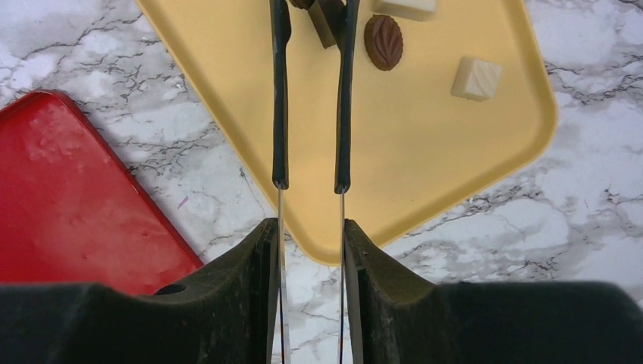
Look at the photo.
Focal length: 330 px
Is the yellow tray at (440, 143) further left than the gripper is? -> nope
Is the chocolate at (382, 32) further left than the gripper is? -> nope
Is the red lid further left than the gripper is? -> yep
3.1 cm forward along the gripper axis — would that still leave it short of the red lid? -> yep
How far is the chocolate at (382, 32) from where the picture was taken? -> about 21.4 cm
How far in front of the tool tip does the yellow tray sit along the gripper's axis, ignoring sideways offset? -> about 10.6 cm
